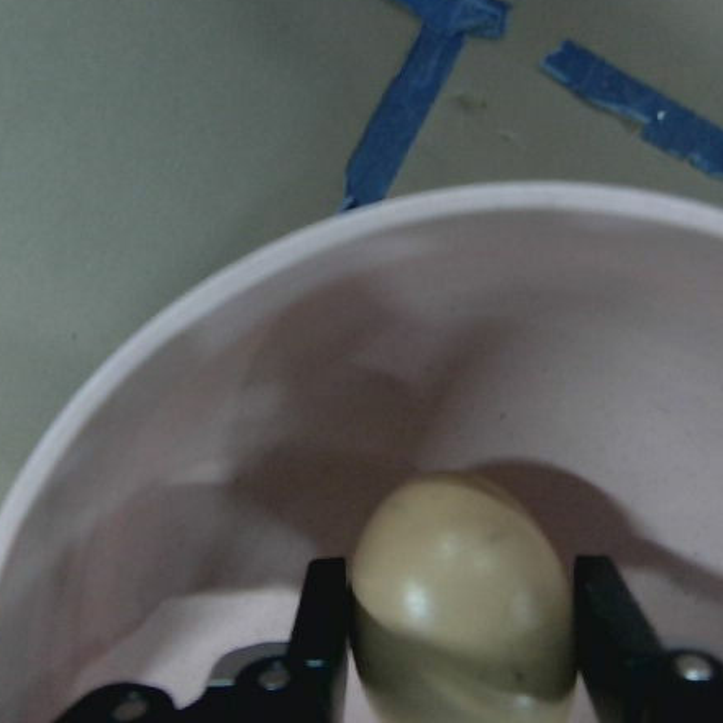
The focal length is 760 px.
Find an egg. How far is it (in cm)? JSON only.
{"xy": [458, 576], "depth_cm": 12.9}
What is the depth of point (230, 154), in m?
0.158
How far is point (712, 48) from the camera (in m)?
0.158
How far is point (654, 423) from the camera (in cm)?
15.4
